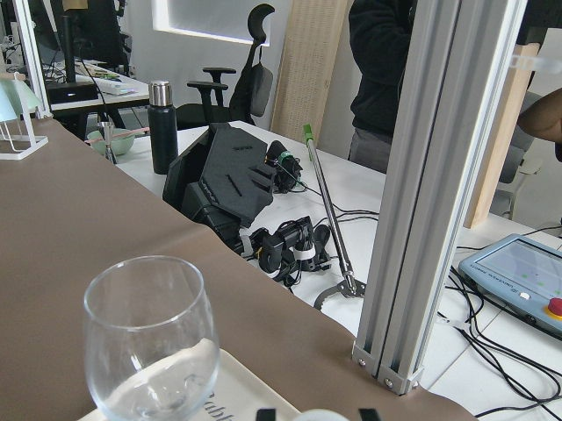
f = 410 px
Measured from the camera, the farther of the point at <452, 325> and the point at <428, 134> is the point at <452, 325>.
In this image, the depth of the point at <74, 364> is roughly forty-two centimetres.
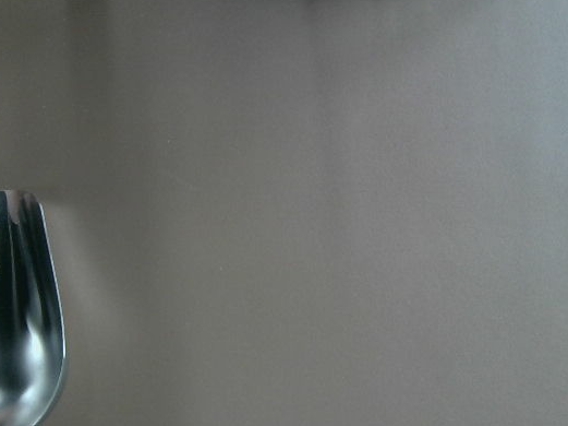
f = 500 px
In this image, the depth of the point at <34, 104> is roughly thirty-two centimetres.
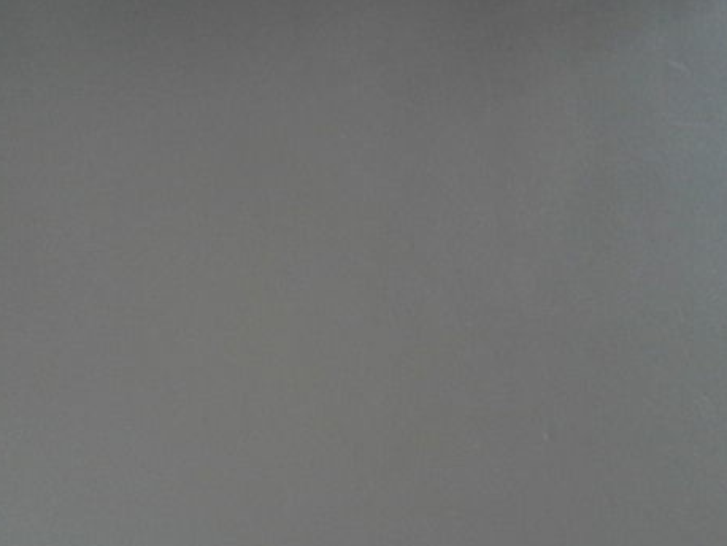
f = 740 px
In this image, the depth of the point at <10, 375> is roughly thirty-five centimetres.
